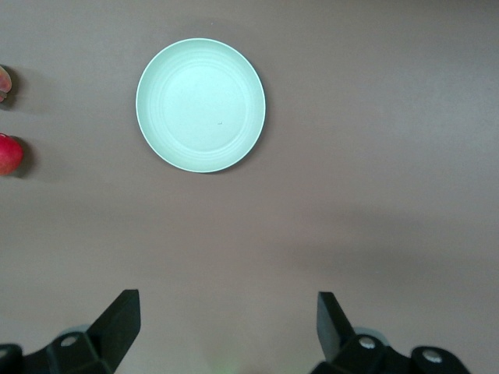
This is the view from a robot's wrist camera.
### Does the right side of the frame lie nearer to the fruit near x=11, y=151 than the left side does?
No.

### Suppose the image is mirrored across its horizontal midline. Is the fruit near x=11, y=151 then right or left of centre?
Left.

